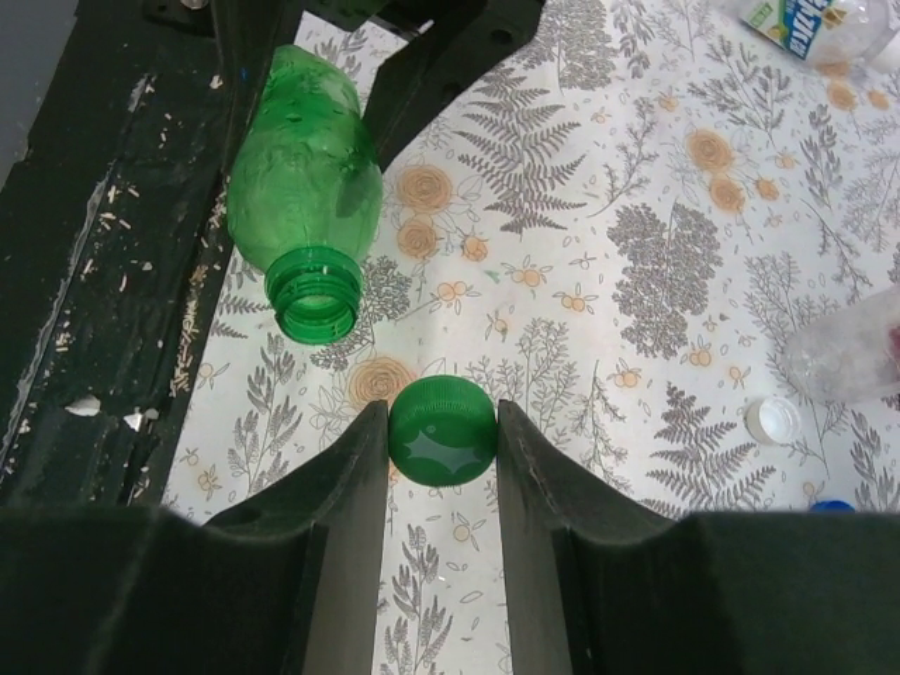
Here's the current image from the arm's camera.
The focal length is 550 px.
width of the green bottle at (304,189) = 5.3 centimeters
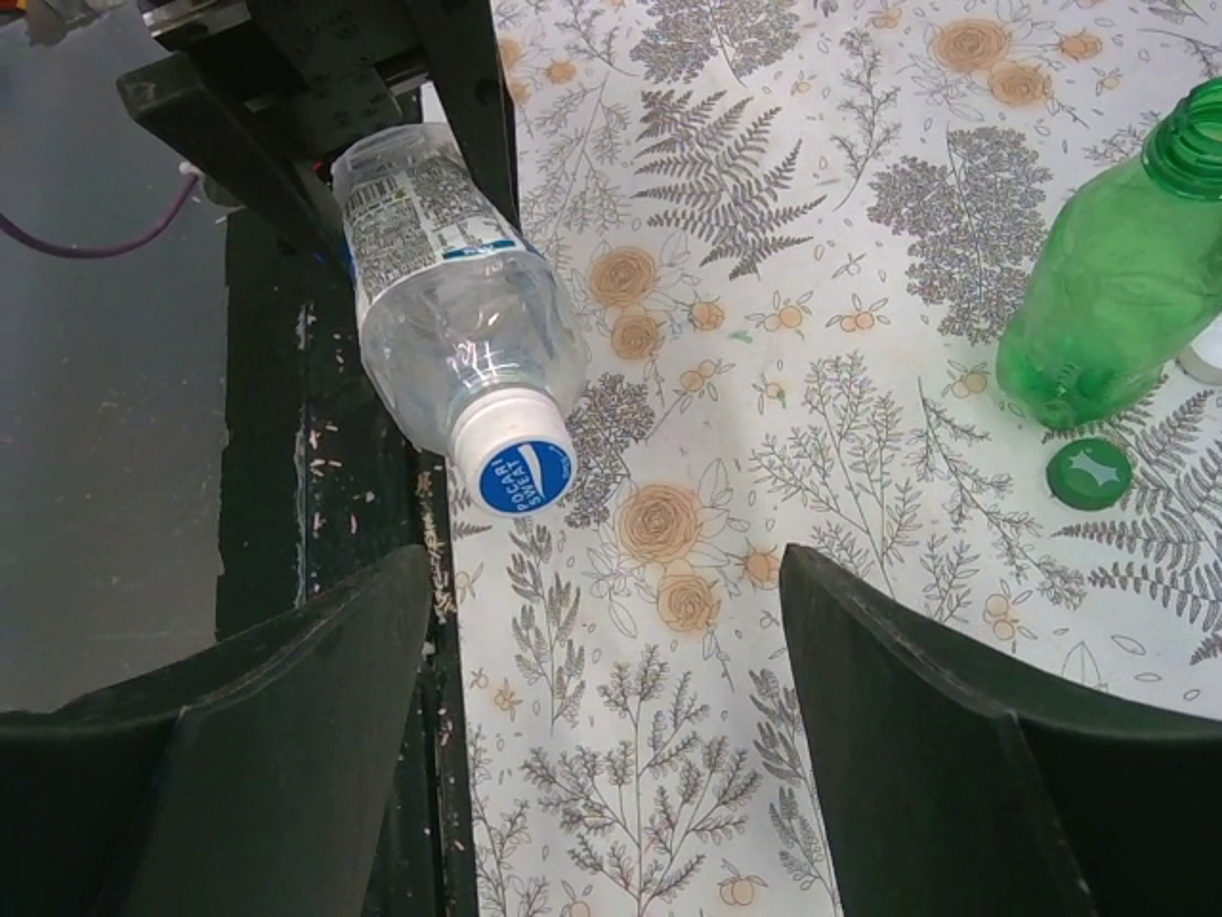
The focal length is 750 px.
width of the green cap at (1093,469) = 3.1 centimeters
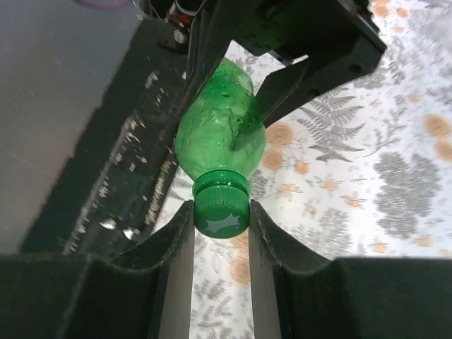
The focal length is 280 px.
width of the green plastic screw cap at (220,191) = 2.8 centimeters
